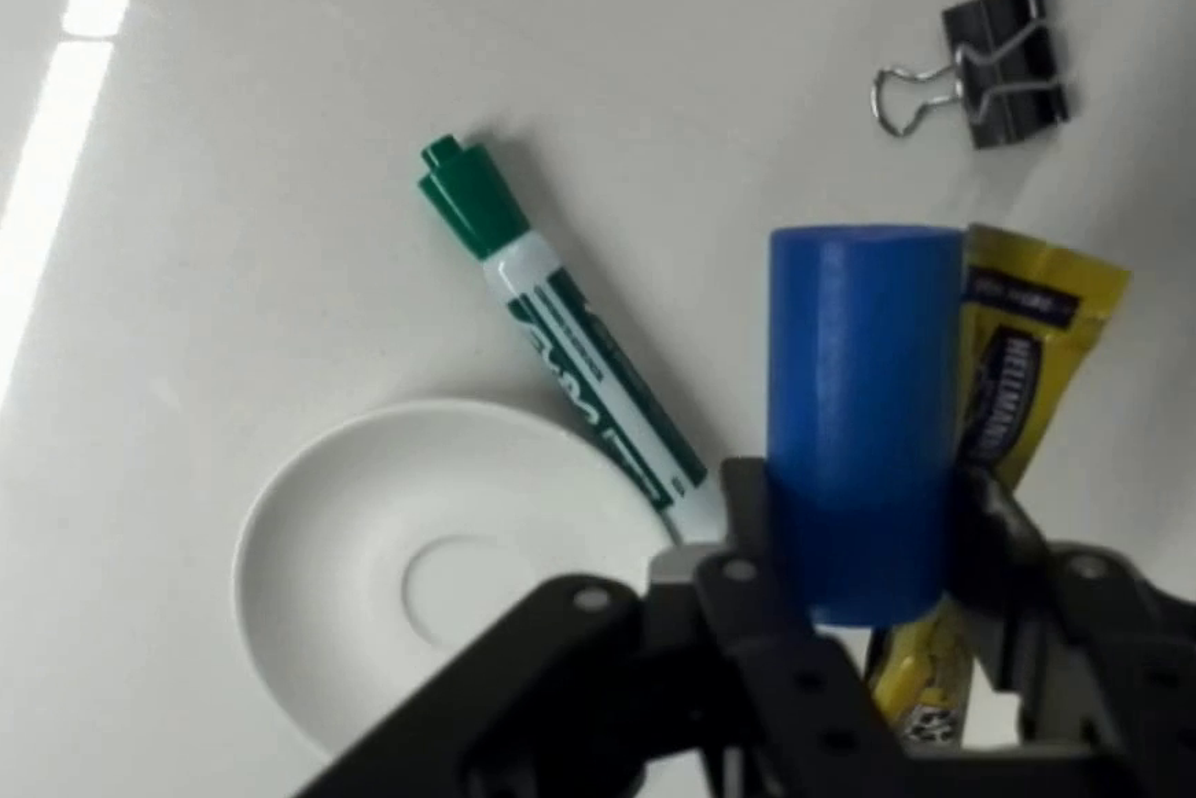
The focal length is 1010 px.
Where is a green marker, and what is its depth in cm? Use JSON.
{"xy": [462, 183], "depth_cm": 23.1}
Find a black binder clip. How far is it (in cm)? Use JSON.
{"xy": [1005, 94], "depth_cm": 22.1}
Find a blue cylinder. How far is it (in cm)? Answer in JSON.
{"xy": [865, 279], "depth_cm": 14.6}
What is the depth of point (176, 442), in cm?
27.0
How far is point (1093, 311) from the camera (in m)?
0.167
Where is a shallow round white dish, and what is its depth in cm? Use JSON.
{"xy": [449, 503], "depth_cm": 26.8}
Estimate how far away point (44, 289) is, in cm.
25.7
